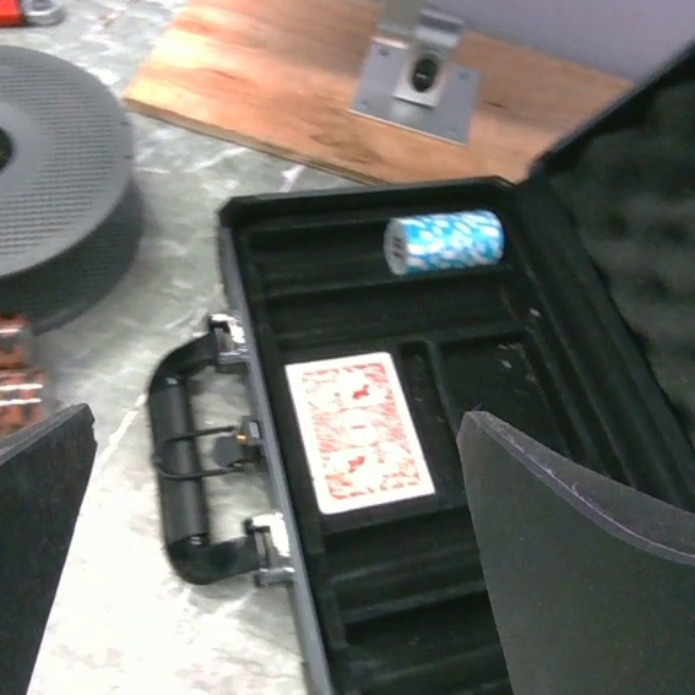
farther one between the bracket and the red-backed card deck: The bracket
